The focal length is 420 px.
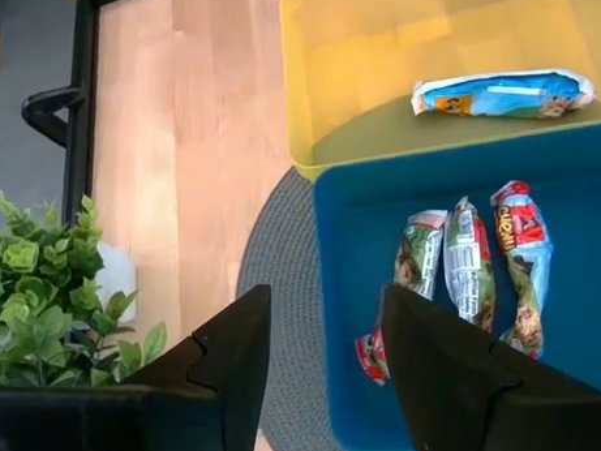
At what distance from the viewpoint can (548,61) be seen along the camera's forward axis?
36.9 cm

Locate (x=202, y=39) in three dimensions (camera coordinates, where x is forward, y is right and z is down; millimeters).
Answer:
(479, -113, -214)

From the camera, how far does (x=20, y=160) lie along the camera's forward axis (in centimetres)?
173.5

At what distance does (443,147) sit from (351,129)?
0.11 m

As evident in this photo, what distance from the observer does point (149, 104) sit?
0.46 metres

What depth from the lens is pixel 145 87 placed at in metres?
0.47

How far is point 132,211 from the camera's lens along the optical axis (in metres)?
0.42

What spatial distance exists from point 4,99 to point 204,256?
6.901 feet

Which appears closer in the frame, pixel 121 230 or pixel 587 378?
pixel 587 378

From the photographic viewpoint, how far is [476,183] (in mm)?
335

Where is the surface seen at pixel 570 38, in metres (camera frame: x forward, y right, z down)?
(0.373, 0.229, -0.159)

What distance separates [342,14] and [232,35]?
133 mm

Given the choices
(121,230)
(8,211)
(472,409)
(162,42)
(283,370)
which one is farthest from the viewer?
(162,42)

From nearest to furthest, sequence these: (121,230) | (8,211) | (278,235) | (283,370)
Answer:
(8,211) → (283,370) → (278,235) → (121,230)

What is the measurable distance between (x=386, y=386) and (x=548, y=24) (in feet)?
1.11

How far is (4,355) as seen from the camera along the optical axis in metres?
0.23

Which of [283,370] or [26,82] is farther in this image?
[26,82]

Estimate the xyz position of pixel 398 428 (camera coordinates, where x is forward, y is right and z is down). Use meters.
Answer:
(0.293, 0.067, 0.140)

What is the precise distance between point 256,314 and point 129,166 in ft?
1.33

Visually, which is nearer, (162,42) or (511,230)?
(511,230)

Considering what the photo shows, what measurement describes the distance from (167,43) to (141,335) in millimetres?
337

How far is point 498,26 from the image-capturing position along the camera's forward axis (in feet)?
1.29

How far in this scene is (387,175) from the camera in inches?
12.60
